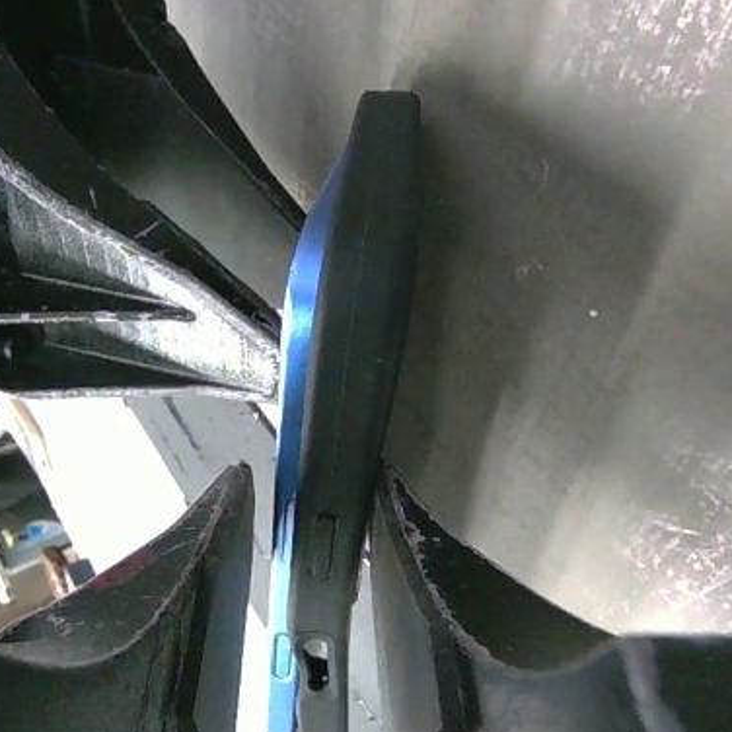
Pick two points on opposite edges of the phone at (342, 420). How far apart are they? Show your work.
True size ≈ 1.8 cm
Edges: (282, 412), (386, 427)
Size in pixels = √((386 − 282)² + (427 − 412)²) = 105 px
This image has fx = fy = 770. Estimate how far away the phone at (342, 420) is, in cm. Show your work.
Depth = focal length × true size / size in pixels = 770 × 1.8 / 105 = 13.2 cm
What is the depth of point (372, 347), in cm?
12.4
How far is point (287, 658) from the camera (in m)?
0.15
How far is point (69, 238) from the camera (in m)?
0.16
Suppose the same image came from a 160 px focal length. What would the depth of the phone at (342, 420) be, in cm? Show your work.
Depth = focal length × true size / size in pixels = 160 × 1.8 / 105 = 2.7 cm
